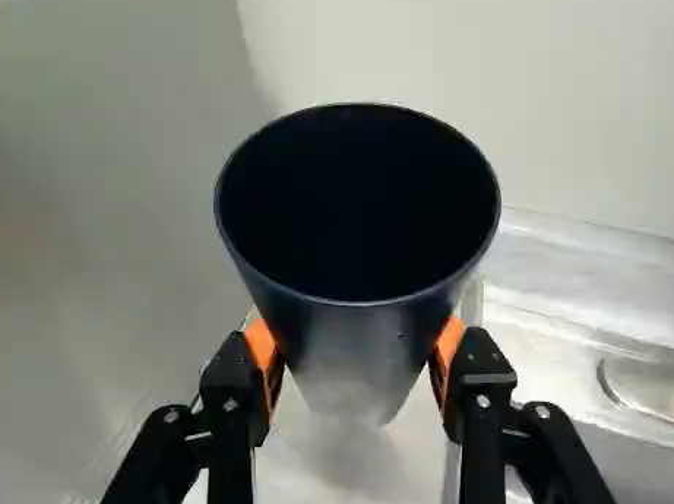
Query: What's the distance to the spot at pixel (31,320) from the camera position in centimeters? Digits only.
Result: 17.0
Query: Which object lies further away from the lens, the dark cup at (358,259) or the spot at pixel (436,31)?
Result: spot at pixel (436,31)
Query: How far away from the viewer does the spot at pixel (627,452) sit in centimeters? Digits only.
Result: 29.3
